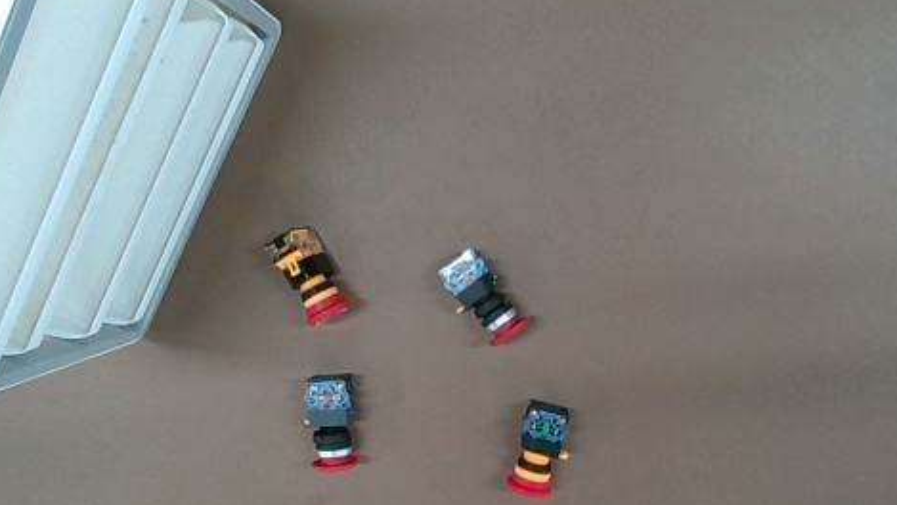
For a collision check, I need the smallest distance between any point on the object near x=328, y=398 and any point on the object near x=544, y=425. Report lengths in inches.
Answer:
5.0 inches
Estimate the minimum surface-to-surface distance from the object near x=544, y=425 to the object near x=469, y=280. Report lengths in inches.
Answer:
2.2 inches
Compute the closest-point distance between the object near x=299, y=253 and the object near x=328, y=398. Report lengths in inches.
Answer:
1.7 inches
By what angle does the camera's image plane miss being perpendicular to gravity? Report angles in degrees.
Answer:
6 degrees
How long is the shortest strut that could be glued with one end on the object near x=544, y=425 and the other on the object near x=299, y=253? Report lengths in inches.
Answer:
6.7 inches
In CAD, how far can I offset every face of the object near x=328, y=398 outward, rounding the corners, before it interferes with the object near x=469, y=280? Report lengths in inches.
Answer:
4.2 inches
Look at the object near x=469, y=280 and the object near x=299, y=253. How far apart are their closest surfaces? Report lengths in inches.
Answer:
3.1 inches
